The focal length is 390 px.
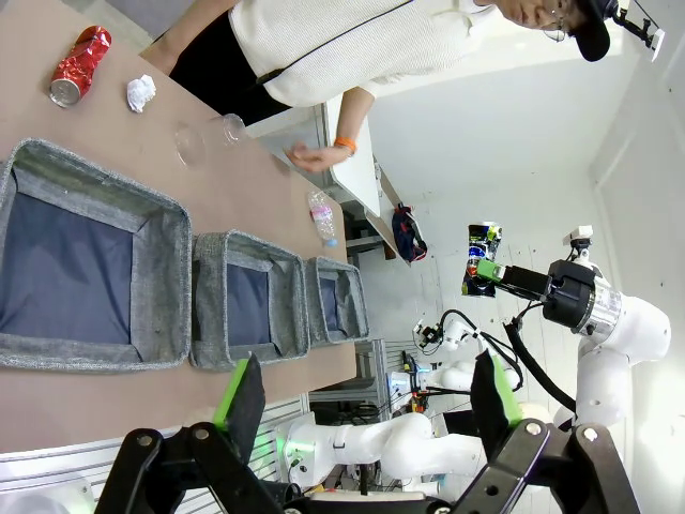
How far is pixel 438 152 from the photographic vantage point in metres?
2.85

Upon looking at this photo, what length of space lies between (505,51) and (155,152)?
1.99m

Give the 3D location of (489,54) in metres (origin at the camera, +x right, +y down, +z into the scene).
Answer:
(0.790, -1.150, 1.845)

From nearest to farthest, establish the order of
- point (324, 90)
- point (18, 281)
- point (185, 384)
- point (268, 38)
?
point (18, 281), point (185, 384), point (268, 38), point (324, 90)

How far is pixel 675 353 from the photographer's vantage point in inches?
74.25

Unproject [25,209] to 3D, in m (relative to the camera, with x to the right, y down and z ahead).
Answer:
(-0.373, -0.061, 0.336)

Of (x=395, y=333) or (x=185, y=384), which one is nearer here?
(x=185, y=384)

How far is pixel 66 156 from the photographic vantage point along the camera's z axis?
326 millimetres

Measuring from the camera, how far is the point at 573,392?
2.92 metres

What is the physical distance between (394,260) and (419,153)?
3.743 ft

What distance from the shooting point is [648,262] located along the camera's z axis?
2.27 meters

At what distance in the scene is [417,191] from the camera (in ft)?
11.34

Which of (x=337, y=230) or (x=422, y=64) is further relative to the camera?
(x=337, y=230)

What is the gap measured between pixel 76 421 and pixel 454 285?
333.3 cm

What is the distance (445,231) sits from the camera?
352.2cm

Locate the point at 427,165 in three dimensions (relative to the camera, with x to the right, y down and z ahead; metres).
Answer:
(0.646, -0.772, 3.017)

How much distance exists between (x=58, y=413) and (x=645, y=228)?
125.73 inches

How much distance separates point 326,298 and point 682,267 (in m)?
2.26

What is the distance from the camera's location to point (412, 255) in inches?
114.25

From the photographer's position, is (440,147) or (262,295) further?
(440,147)

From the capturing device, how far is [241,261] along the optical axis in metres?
0.74

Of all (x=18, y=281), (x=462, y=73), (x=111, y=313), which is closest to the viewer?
(x=18, y=281)

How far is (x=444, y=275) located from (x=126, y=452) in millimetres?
3519
